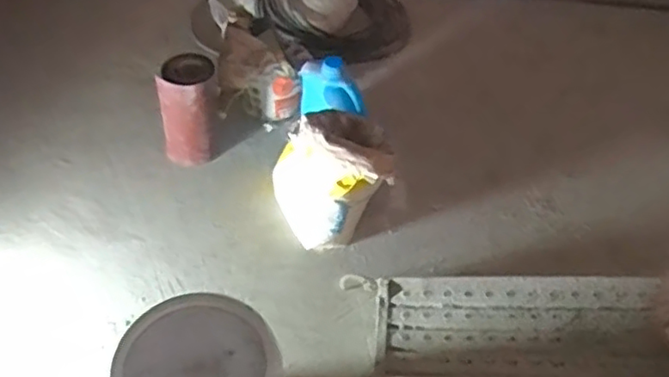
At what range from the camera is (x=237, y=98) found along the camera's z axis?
1.962 meters

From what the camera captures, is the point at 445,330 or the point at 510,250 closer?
the point at 445,330

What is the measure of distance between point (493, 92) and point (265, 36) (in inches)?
33.61

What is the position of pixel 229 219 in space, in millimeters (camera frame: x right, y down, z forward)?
(-287, 86, 1774)

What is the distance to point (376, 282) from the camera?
165.7cm

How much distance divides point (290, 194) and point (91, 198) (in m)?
0.575

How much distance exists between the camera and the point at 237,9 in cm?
199.9

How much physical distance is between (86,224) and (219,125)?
0.462 metres

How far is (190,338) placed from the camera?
1.241m

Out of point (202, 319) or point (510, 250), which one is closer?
point (202, 319)

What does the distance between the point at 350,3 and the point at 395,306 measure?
4.638ft

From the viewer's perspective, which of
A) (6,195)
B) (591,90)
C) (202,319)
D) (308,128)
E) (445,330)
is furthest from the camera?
(591,90)

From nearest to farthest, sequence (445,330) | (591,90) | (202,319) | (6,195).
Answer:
(202,319) → (445,330) → (6,195) → (591,90)

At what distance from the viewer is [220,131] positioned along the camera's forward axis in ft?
6.229

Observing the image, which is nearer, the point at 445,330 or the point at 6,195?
the point at 445,330

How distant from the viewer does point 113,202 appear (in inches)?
72.10

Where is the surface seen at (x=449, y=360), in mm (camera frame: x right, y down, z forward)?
(260, 388, 1479)

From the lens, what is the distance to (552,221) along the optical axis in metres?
1.896

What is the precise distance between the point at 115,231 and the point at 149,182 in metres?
0.169

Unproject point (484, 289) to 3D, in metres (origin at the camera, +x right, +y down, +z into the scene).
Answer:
(0.368, 0.248, 1.599)

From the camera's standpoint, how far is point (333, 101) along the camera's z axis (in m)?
1.913

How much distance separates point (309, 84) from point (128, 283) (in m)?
0.798

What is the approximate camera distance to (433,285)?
5.353ft
